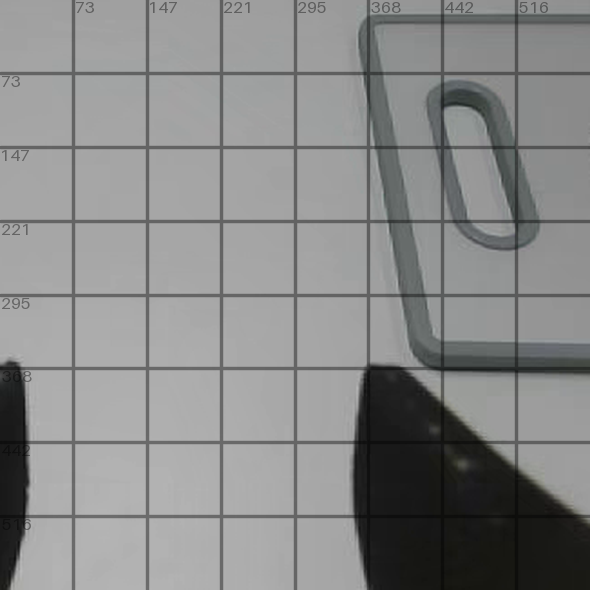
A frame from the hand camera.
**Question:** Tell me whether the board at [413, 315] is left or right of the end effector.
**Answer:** Right.

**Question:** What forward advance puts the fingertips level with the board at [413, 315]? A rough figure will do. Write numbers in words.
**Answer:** Twenty-five centimetres.

